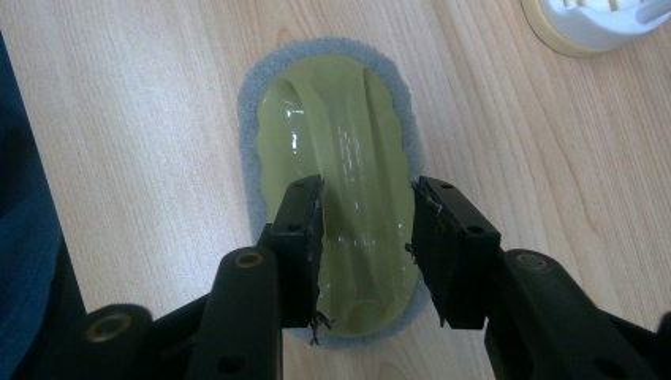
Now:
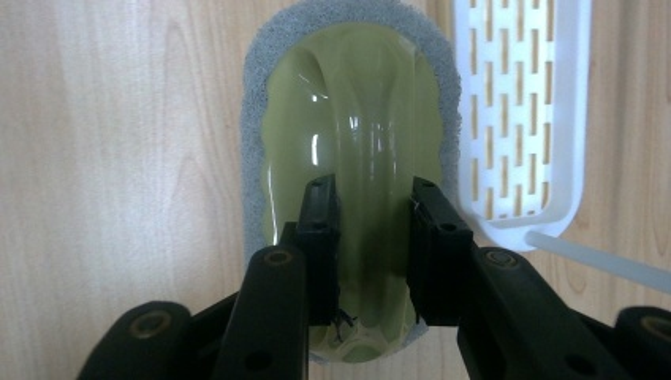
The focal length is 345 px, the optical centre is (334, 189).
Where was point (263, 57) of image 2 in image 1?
moved
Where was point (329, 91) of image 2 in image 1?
moved
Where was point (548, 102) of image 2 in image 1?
out of view
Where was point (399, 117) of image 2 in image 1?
moved
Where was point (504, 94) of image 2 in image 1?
out of view
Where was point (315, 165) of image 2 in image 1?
moved
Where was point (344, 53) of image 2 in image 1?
moved
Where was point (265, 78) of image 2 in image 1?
moved
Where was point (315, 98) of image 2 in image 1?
moved
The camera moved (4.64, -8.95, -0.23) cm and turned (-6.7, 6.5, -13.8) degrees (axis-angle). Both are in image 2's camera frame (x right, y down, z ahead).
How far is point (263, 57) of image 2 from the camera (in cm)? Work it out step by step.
Same point in image 1: it moved, so can't triangulate
Estimated depth ≈ 10.7 cm
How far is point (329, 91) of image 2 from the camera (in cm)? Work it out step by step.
Same point in image 1: it moved, so can't triangulate
Estimated depth ≈ 8.8 cm
